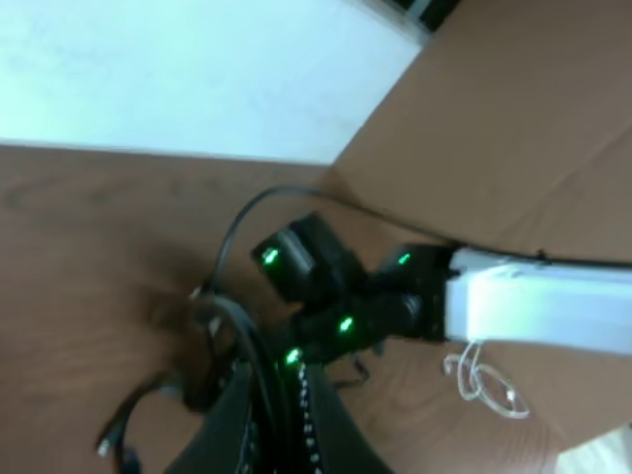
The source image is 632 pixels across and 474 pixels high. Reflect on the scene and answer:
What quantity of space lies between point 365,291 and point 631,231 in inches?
27.49

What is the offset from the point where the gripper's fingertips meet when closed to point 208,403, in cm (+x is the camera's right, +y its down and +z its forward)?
(-9.9, 13.2, 32.4)

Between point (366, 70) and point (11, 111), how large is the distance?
670 millimetres

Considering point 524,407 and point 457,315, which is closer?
point 457,315

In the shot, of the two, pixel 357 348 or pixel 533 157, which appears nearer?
pixel 357 348

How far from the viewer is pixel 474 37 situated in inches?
36.43

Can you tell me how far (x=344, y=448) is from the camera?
0.062m

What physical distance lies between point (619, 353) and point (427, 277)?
130 millimetres

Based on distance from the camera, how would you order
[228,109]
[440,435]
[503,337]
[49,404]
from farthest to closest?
[228,109] → [440,435] → [49,404] → [503,337]

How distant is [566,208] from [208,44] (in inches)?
28.40

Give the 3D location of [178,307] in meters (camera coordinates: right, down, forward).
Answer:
(-0.171, 0.088, 0.520)

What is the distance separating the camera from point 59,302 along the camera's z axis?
0.426m

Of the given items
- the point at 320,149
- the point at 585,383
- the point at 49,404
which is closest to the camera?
the point at 49,404

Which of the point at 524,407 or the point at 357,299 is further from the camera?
the point at 524,407

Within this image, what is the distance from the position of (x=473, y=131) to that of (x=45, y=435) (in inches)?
35.97

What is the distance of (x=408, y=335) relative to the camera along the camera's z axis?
1.080 ft

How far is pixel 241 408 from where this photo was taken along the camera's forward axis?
0.239 ft

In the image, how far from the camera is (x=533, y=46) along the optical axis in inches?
33.97

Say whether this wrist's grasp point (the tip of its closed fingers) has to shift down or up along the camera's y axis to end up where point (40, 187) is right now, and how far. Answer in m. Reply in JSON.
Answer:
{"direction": "up", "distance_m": 0.096}

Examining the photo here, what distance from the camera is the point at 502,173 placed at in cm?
92.0

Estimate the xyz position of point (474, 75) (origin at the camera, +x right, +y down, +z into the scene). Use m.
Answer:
(0.333, -0.341, 0.931)

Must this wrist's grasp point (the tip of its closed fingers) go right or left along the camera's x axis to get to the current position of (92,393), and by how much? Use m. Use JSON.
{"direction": "left", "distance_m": 0.203}

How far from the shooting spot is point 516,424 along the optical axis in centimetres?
83.1

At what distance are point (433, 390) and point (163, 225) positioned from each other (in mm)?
519

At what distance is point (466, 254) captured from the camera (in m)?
0.352

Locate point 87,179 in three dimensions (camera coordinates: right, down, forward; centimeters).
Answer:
(-31.7, -7.9, 56.7)

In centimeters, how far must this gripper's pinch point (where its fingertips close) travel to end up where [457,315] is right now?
25.1
